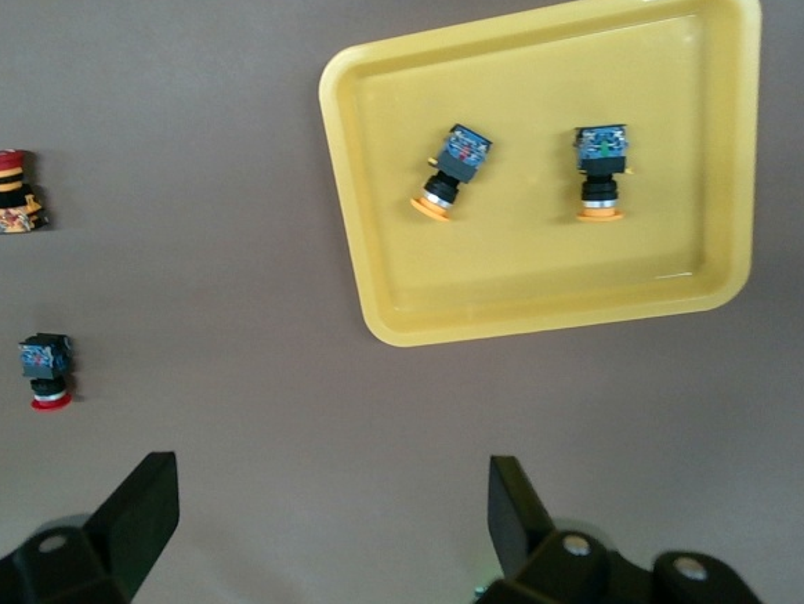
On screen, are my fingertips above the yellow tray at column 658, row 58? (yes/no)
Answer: No.
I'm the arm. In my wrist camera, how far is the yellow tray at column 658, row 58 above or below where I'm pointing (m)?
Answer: Roughly 0.202 metres up.
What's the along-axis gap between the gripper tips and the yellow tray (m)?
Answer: Approximately 0.287 metres.
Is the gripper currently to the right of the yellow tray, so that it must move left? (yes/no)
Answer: no
